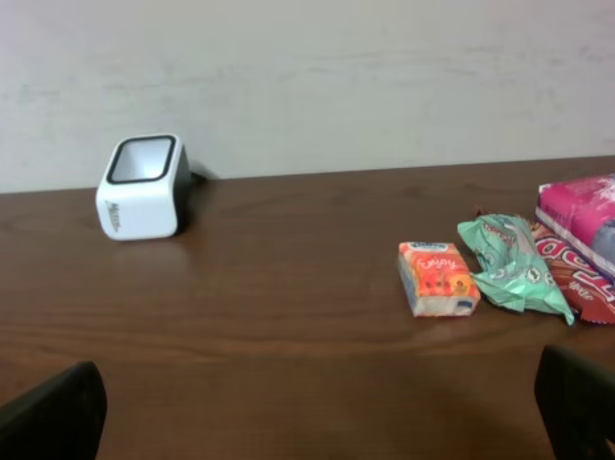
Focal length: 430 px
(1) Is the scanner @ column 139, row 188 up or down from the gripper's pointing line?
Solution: down
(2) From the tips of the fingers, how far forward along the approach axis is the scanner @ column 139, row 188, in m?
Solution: 0.372 m
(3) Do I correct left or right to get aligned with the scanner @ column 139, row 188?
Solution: left
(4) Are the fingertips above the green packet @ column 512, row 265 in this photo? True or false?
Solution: false
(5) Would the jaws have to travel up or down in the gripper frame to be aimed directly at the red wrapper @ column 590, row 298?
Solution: down
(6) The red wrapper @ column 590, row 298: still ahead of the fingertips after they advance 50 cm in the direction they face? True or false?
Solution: false
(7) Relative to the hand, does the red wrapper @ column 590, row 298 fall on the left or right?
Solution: right
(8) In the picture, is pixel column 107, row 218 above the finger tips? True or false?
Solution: true
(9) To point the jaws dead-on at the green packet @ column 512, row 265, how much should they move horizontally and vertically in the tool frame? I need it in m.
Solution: right 0.163 m, then down 0.094 m
